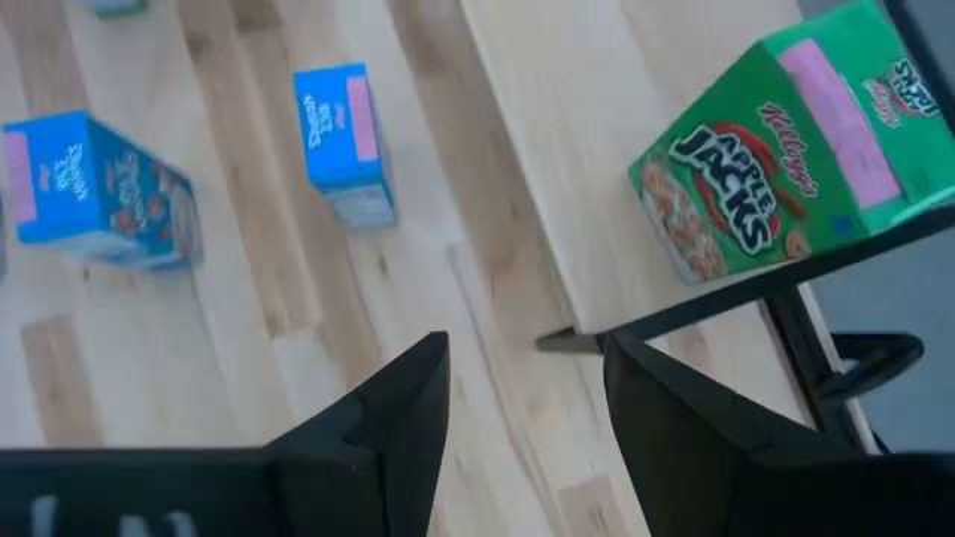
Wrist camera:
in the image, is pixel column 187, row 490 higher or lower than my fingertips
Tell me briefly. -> In the image, pixel column 187, row 490 appears lower than the fingertips.
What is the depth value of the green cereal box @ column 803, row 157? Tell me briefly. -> Maybe 6.1 inches.
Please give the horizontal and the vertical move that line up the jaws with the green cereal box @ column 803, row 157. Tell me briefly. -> 3.7 inches right and 1.4 inches up, then it's aligned.
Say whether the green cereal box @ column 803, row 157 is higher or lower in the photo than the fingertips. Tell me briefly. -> The green cereal box @ column 803, row 157 is higher in the photo.
